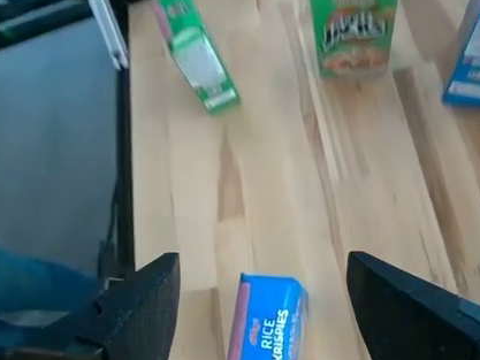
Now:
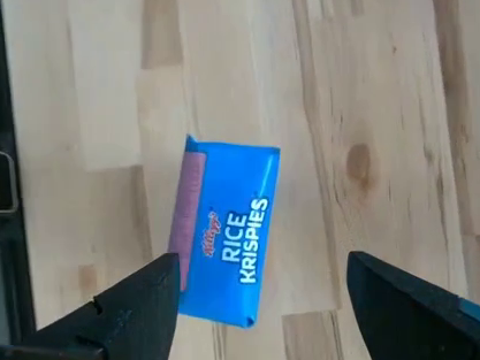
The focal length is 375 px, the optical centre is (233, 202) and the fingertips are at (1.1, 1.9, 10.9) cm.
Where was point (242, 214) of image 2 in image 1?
[272, 319]
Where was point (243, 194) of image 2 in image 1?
[273, 307]
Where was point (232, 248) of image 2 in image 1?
[267, 340]
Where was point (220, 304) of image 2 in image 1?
out of view
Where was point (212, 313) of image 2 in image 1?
out of view
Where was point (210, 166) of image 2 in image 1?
[253, 290]
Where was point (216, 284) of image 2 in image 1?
out of view
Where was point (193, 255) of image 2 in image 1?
[244, 345]
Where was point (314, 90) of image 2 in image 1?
[339, 231]
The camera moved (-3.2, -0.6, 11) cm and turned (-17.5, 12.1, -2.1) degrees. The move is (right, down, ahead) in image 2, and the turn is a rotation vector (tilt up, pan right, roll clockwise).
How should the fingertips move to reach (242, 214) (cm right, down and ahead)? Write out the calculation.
Same point in image 1: (272, 319)
Lens distortion: small
With the camera's turn undone = (272, 319) rotated by (17.5, -12.1, 2.1) degrees = (190, 200)
Parallax in x = 190 - 242 = -52 px
Pixels from centre = 190 - 233 = -43 px
Depth = (focal length * move right - pixels from centre * move ahead) / parallax = (375 * (-3.2) - (-43) * 11) / (-52) = (-1200 - (-473)) / (-52) = -727 / (-52) = 14.0 cm
Right of the camera = (x - centre x) * depth / focal length = (242 - 233) * 14.0 / 375 = 0.3 cm
Down from the camera = (y - centre y) * depth / focal length = (214 - 202) * 14.0 / 375 = 0.4 cm
Offset = (right, down, depth) - fingertips = (0.3, 0.4, 14.0) - (1.1, 1.9, 10.9) = (-0.8, -1.5, 3.1) cm
If I closed now, would that point be between the fingertips? no
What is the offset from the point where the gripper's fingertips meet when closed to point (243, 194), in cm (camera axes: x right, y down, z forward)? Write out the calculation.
Same point in image 1: (273, 307)
Lens distortion: small
With the camera's turn undone = (273, 307) rotated by (17.5, -12.1, 2.1) degrees = (191, 189)
Parallax in x = 191 - 243 = -52 px
Pixels from centre = 191 - 233 = -42 px
Depth = (focal length * move right - pixels from centre * move ahead) / parallax = (375 * (-3.2) - (-42) * 11) / (-52) = (-1200 - (-462)) / (-52) = -738 / (-52) = 14.2 cm
Right of the camera = (x - centre x) * depth / focal length = (243 - 233) * 14.2 / 375 = 0.4 cm
Down from the camera = (y - centre y) * depth / focal length = (194 - 202) * 14.2 / 375 = -0.3 cm
Offset = (right, down, depth) - fingertips = (0.4, -0.3, 14.2) - (1.1, 1.9, 10.9) = (-0.7, -2.2, 3.3) cm
If I closed now, would that point be between the fingertips? no
